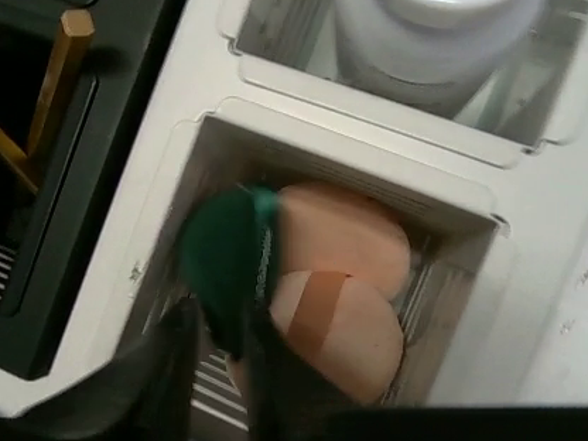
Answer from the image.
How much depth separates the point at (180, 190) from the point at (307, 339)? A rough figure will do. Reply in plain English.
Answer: The point at (307, 339) is farther by 3 cm.
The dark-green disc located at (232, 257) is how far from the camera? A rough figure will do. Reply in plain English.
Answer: 14 cm or so.
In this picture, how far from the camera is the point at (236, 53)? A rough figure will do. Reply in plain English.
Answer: It's 14 cm away.
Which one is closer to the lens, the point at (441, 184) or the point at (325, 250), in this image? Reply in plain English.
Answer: It's the point at (441, 184).
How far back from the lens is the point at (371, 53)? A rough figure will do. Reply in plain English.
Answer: That's 12 cm.
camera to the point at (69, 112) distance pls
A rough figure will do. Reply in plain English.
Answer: The depth is 14 cm.
